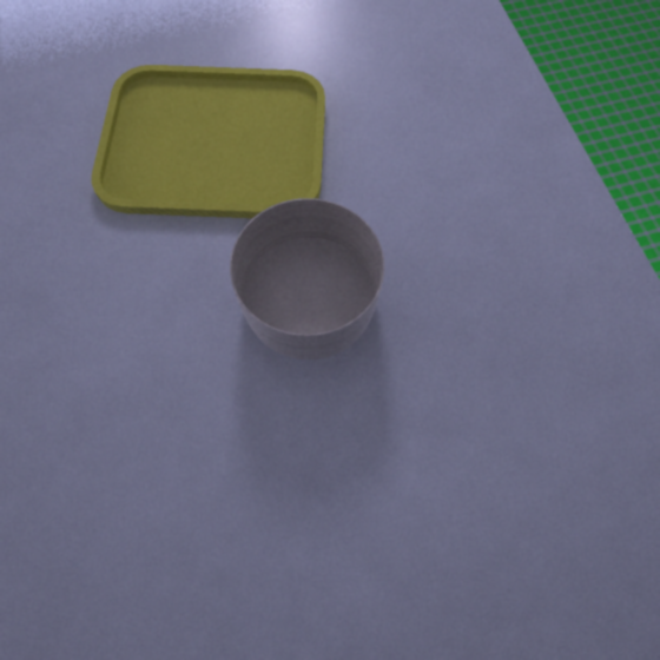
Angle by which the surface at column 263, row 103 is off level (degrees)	0
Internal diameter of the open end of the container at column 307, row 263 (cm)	10.6
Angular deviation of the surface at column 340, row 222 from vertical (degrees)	1
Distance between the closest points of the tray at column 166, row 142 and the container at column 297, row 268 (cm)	2.3
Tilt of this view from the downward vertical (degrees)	22
